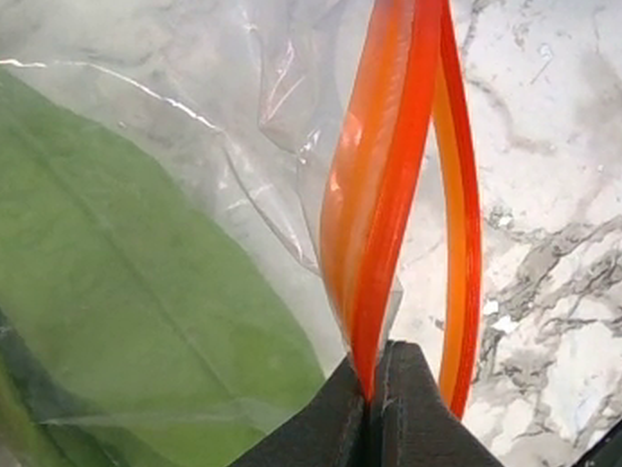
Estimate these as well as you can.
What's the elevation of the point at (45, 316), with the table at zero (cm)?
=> About 6.1 cm.
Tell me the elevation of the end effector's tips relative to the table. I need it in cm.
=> About 14.5 cm.
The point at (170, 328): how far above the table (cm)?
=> About 5.5 cm.
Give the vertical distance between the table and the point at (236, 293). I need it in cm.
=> About 4.8 cm.
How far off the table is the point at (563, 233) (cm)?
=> About 0.0 cm.
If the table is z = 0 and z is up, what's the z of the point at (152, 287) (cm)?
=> About 5.5 cm.
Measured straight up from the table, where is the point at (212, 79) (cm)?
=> About 0.0 cm.
